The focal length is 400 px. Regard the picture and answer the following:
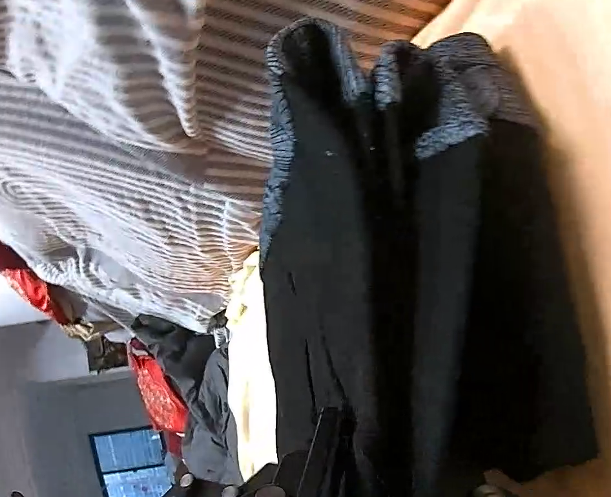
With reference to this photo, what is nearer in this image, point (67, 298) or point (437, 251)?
point (437, 251)

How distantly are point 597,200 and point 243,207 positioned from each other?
0.349m

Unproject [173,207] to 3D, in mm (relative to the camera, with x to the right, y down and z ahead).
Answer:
(-149, -49, 429)

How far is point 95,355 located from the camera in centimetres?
265.1

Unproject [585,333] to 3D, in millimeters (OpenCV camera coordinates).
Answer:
(88, 24, 101)

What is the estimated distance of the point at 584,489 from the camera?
0.090m

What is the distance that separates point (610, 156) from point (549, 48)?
0.053 meters

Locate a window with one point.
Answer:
[130,468]

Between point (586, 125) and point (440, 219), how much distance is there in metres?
0.067

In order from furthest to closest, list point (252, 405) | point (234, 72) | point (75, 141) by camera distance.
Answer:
point (252, 405)
point (75, 141)
point (234, 72)

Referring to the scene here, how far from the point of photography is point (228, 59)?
0.225 metres

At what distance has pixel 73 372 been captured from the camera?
8.541 feet

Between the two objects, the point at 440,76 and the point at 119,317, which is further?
the point at 119,317

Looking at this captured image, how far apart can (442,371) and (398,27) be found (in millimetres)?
200

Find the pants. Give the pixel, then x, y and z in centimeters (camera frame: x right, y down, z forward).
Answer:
[376,267], at (1.9, 0.5, 10.6)

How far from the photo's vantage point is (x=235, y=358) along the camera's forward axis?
67.4 cm

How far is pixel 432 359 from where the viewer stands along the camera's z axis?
0.090 m

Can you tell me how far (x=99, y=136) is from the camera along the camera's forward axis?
32.6 cm

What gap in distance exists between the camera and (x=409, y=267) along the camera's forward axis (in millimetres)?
105
